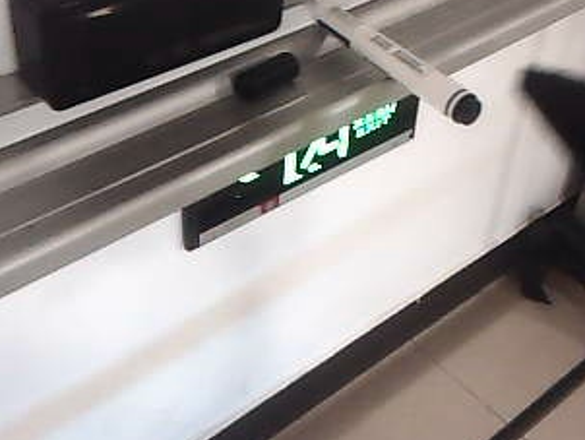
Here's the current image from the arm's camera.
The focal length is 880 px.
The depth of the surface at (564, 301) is 172.5 centimetres.
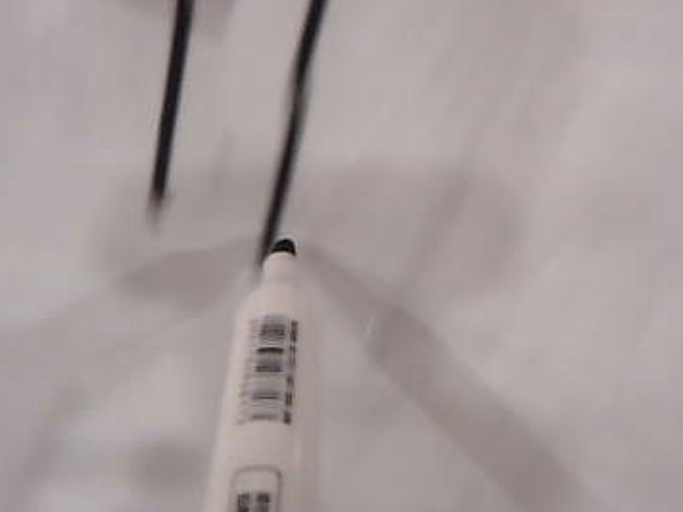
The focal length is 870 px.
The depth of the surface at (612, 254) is 16.7 centimetres.
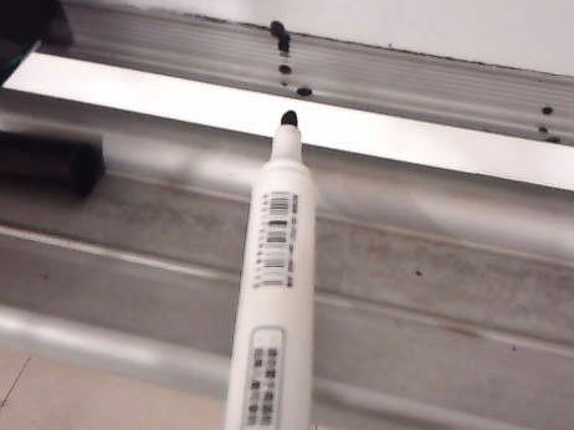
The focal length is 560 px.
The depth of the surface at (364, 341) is 12.5 centimetres.
